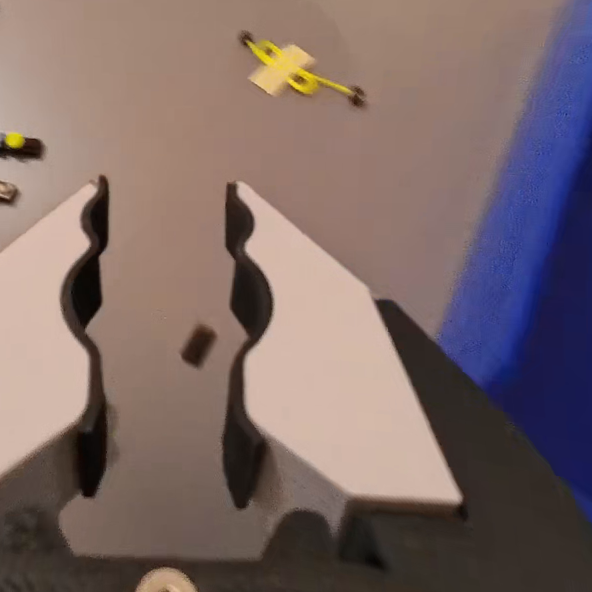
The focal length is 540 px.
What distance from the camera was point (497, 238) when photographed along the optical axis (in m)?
0.204

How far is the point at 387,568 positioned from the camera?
65mm

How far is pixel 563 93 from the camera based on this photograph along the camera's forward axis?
7.95 inches

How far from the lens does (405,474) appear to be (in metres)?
0.073

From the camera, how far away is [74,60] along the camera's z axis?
0.849 ft

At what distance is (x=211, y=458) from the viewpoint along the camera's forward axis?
21.1cm

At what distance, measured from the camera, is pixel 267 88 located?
0.272 meters
